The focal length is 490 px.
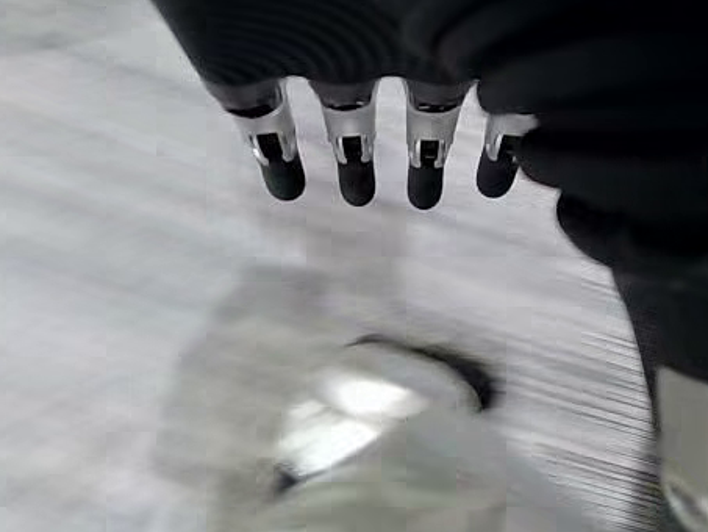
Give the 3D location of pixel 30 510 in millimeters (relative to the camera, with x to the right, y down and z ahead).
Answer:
(-352, 269, 588)

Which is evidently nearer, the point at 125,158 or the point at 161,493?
the point at 161,493

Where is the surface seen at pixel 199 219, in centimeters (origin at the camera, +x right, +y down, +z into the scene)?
(-18.7, -5.7, 62.7)

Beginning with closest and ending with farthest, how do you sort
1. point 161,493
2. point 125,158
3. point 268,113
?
point 268,113 → point 161,493 → point 125,158

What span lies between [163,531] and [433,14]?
65.7 cm

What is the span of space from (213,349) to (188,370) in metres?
0.036

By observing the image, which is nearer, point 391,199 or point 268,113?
point 268,113

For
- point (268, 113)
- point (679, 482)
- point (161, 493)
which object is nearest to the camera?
point (679, 482)

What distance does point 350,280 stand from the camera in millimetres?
616

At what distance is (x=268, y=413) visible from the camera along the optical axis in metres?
0.599

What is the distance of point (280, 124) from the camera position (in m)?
0.149

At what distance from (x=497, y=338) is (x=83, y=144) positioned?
565mm

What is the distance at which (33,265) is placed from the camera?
0.624 meters

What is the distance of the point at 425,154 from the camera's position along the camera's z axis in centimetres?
16.3

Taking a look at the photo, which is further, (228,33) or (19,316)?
(19,316)

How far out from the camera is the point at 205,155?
2.093ft

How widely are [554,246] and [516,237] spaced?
52 millimetres

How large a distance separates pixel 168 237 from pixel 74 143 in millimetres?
163

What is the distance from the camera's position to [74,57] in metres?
0.657

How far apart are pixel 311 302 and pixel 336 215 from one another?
0.115 m

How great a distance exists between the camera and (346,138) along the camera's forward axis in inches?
7.04

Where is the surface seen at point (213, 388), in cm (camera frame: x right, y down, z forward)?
(-16.3, 14.4, 60.3)

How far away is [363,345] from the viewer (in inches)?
23.88
